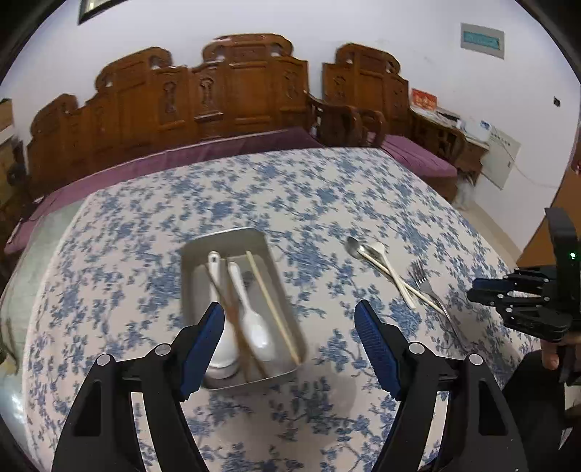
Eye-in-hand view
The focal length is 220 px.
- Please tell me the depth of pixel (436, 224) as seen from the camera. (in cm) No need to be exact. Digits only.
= 44
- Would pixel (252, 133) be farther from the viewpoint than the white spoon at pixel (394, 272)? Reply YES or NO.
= YES
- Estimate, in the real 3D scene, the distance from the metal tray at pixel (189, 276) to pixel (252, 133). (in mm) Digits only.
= 1105
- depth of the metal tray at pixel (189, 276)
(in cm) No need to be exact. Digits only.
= 30
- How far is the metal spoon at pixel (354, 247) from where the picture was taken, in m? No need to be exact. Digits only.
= 0.36
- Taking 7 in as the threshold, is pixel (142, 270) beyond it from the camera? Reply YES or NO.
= YES
